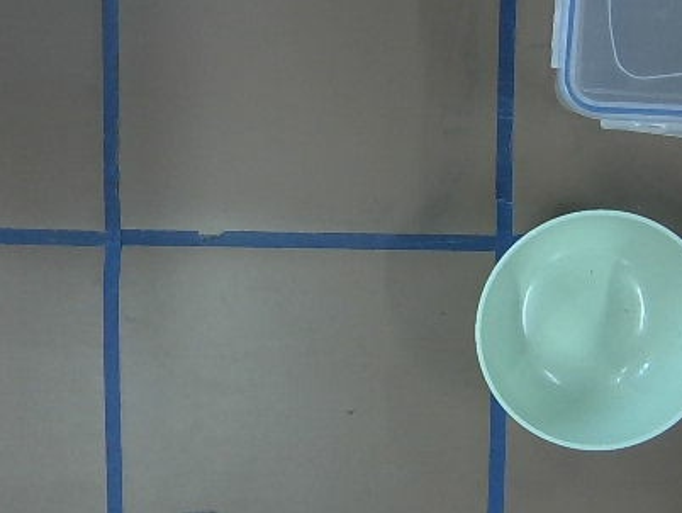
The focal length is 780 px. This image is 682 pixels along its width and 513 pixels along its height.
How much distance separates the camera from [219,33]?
1.582ft

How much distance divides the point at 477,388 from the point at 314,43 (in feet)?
0.772

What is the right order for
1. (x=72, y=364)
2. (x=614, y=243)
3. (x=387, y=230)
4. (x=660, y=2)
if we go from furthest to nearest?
(x=72, y=364)
(x=387, y=230)
(x=614, y=243)
(x=660, y=2)

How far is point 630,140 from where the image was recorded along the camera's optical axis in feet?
1.511

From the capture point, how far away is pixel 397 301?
0.488m

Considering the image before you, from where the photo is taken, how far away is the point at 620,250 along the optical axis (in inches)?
17.72

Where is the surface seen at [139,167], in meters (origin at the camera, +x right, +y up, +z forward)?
(-0.124, 0.055, 0.496)

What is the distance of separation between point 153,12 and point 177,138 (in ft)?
0.253

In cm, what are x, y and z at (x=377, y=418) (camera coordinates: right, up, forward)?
(2.3, -10.2, 49.7)

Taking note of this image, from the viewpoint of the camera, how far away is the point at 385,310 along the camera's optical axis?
1.606 feet

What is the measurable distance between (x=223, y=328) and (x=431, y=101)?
0.192m

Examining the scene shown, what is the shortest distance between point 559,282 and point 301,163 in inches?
6.84

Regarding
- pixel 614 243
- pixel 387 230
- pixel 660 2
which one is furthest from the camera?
pixel 387 230

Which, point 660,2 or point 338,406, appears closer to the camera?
point 660,2

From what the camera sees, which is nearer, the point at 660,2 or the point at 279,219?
the point at 660,2

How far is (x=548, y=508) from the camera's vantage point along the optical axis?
491mm

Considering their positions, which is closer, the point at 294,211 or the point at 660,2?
the point at 660,2

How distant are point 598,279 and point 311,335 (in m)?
0.180

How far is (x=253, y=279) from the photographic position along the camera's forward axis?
0.496 m

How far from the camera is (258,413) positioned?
505mm

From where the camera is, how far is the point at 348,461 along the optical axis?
502mm

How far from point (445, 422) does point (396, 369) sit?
1.80 inches

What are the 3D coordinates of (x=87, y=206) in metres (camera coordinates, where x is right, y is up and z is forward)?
(-0.157, 0.031, 0.502)
